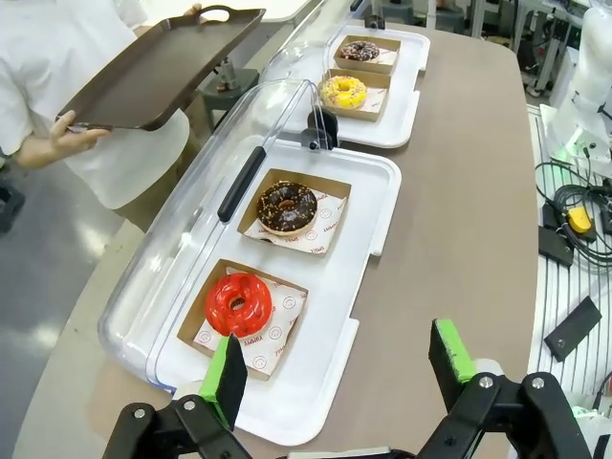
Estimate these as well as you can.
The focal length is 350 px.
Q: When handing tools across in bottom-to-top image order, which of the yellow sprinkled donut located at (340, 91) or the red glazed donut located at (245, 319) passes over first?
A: the red glazed donut
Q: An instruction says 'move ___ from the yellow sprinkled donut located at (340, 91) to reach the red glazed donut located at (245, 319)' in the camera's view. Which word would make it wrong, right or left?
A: right
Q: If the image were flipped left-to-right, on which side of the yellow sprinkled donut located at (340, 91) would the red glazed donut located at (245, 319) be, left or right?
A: right
